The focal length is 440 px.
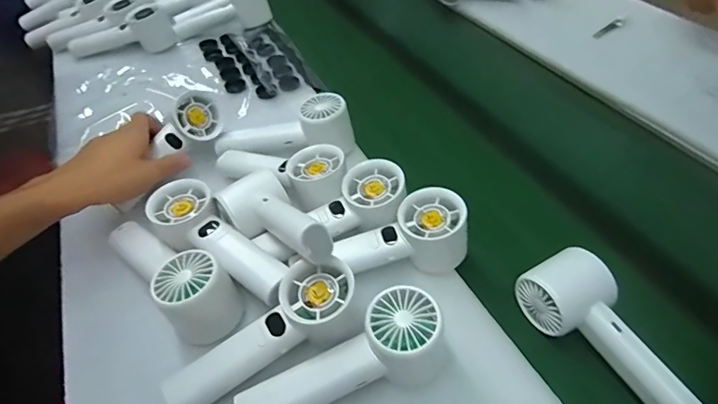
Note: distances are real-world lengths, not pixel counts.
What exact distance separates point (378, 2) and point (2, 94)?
0.857 metres

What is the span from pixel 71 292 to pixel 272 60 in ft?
1.410

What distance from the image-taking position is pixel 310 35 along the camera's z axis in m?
1.189

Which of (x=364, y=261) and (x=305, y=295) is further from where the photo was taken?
(x=364, y=261)

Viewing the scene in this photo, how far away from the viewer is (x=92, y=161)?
0.404m

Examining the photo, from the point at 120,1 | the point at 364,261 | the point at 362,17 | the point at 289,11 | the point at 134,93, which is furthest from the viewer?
the point at 289,11

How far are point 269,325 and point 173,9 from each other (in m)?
0.684

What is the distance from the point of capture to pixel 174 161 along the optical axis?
1.506ft

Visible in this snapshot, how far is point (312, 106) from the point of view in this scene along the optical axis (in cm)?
49.8

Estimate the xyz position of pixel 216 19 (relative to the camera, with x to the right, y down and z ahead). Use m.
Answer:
(-0.241, -0.310, 0.749)

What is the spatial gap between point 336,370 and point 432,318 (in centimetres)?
7.8

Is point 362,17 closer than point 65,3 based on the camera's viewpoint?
No

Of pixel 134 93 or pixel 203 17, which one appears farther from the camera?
pixel 203 17

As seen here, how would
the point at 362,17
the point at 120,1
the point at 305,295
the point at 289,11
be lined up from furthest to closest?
the point at 289,11
the point at 362,17
the point at 120,1
the point at 305,295

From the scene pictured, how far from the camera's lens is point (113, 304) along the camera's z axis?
1.322 ft

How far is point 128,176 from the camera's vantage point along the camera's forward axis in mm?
415

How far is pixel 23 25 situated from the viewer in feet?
2.667

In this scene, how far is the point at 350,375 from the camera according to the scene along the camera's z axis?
31.3 cm

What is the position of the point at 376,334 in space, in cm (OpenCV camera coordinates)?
(1.2, 9.1, 30.4)

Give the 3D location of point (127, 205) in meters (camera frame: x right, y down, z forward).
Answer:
(-0.246, 0.003, 0.470)

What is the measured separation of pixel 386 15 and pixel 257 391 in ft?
3.209

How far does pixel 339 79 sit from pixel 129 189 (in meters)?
0.834

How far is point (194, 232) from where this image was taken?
0.390 meters
